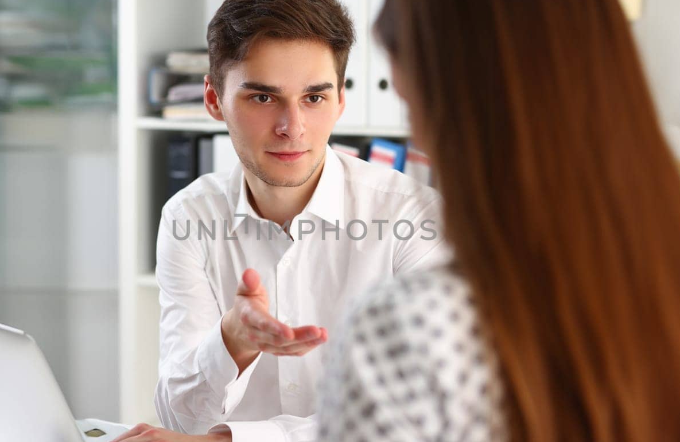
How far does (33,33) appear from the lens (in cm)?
324

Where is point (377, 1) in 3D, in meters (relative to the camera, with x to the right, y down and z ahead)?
(0.11, -0.64, 2.80)

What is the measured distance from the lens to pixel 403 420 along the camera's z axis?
0.63 meters

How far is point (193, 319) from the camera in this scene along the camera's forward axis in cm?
163

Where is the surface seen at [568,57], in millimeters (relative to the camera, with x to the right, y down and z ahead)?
(154, -111, 657)

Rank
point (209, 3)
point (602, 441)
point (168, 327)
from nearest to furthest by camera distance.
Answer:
point (602, 441) → point (168, 327) → point (209, 3)

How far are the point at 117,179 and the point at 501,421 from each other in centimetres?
286

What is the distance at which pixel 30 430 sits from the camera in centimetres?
115

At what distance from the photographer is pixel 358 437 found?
0.63 metres

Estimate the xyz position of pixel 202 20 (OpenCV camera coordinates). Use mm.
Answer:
(-467, -681, 3252)

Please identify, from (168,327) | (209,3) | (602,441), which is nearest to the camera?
(602,441)

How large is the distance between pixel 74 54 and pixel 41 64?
0.39 ft

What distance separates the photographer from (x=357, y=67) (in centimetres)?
279

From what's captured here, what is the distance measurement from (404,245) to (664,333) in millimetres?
1062

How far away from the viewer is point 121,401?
296cm

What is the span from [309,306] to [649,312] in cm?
110

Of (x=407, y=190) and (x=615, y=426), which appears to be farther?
(x=407, y=190)

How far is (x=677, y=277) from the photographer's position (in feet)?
2.18

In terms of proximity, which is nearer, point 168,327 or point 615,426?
point 615,426

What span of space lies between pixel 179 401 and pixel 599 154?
101cm

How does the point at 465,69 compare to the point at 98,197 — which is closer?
the point at 465,69

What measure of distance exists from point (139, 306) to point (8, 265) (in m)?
0.66

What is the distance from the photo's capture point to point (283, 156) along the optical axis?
1.66m
